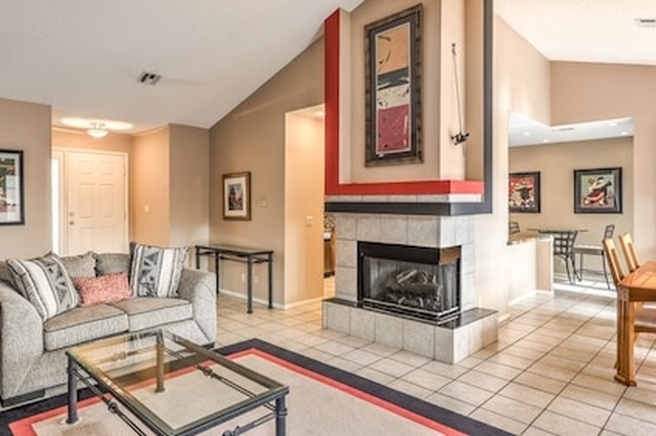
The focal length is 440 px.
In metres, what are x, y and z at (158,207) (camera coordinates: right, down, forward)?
(-2.44, -0.15, 5.97)

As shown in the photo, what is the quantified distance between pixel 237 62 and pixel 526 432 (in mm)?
4108

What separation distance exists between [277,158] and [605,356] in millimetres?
3621

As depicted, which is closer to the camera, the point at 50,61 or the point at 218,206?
the point at 50,61

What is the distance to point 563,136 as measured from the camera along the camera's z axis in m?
7.70

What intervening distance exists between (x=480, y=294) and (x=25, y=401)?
4.03 metres

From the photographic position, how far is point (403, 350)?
402cm

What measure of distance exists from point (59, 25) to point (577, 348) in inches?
209

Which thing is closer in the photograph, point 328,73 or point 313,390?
point 313,390

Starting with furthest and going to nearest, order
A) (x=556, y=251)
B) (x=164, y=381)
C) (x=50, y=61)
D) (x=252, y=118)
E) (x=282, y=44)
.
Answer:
(x=556, y=251), (x=252, y=118), (x=282, y=44), (x=50, y=61), (x=164, y=381)

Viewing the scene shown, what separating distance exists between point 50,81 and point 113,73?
2.15ft

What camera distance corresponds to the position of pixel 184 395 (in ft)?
7.01

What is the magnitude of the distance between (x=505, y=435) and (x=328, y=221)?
189 inches

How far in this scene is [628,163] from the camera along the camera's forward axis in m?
7.74

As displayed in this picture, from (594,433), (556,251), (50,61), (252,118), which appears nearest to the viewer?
(594,433)

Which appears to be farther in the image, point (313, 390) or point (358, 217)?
point (358, 217)

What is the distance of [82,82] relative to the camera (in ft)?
14.0

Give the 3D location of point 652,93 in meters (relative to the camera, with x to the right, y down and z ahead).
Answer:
(3.87, -1.54, 5.87)

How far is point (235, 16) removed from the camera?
3.88 m

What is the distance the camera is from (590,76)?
6.28 metres

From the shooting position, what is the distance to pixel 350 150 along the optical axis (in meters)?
4.58

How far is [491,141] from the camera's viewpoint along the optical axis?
424 cm

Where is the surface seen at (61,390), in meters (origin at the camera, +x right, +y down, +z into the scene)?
(-1.83, 1.18, 2.81)
